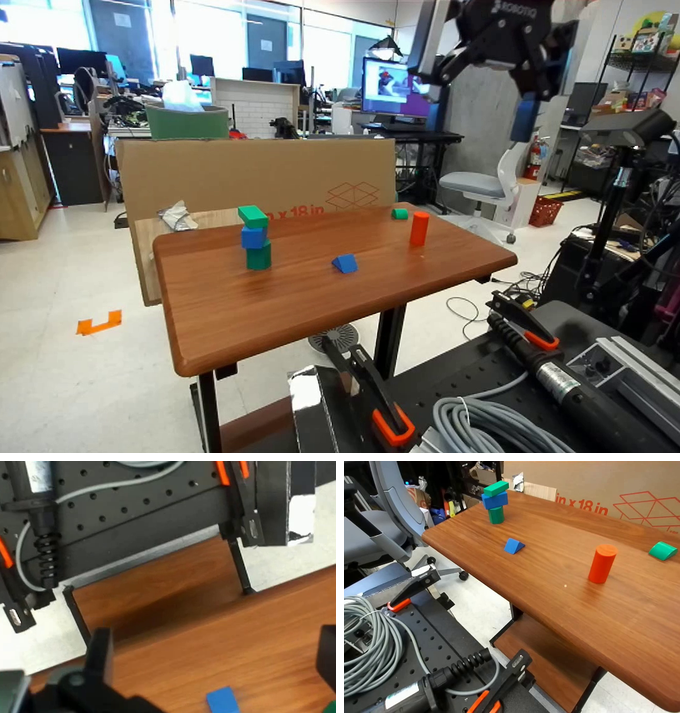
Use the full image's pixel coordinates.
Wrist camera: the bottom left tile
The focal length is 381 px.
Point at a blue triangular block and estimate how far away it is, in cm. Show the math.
Location: (223, 704)
Endpoints: (209, 710), (236, 700)
Size in the image = sqrt((236 - 209)^2 + (710 - 700)^2) = 29 px
True size ≈ 3.3 cm
Distance from the camera = focal length * true size / size in the image = 381 * 3.3 / 29 = 43.4 cm
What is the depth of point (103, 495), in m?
0.411
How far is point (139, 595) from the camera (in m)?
1.138
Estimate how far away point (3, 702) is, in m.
0.101
